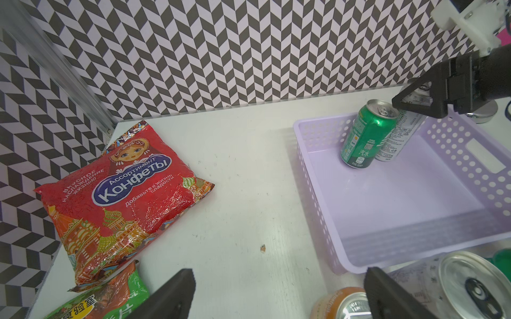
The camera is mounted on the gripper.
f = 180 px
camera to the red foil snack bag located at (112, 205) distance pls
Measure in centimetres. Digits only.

29.9

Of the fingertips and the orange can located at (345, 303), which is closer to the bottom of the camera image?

The orange can located at (345, 303)

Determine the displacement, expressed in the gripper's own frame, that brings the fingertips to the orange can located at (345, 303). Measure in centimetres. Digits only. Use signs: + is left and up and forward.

[-6.6, -8.5, 3.2]

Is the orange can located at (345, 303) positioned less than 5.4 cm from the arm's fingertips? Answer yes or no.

No

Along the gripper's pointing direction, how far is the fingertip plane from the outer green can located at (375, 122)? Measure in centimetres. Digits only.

23.6

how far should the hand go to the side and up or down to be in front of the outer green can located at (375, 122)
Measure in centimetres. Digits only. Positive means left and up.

[-17.1, 2.3]

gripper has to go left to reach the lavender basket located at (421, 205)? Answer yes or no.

No

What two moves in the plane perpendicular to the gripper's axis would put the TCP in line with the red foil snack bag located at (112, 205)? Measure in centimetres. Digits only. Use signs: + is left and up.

[26.7, -9.5]

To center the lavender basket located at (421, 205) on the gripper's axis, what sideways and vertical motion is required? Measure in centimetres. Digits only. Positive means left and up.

[-27.8, -11.4]

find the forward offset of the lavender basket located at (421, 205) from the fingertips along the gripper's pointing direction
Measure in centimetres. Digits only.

20.8

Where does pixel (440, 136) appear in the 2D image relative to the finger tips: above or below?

Above

